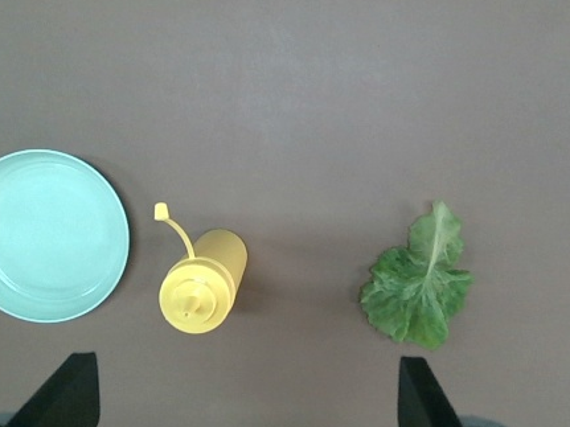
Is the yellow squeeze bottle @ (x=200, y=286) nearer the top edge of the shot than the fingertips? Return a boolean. True.
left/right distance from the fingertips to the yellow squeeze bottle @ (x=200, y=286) Something like 5.9 cm to the left.
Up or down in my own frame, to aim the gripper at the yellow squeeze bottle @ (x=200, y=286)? The gripper should go down.
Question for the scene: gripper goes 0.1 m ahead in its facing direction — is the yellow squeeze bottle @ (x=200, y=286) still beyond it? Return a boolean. True
